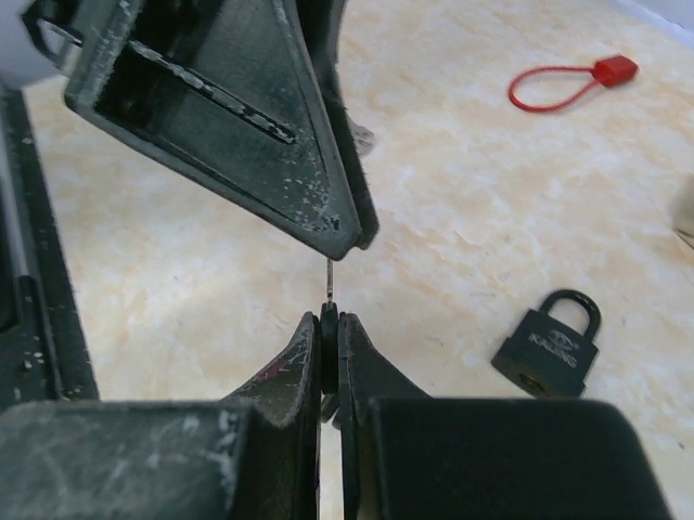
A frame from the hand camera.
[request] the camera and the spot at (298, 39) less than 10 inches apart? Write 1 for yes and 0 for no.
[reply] 1
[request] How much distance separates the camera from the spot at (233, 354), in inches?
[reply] About 12.4 inches from the camera.
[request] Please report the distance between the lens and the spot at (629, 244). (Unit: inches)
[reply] Looks like 13.8 inches.
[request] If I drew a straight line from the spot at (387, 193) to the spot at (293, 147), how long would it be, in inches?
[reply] Around 11.0 inches, point to point.
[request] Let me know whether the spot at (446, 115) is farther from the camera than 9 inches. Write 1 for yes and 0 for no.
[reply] 1
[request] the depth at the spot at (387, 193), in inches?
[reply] Approximately 15.4 inches.
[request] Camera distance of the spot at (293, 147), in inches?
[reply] I'd estimate 4.7 inches.
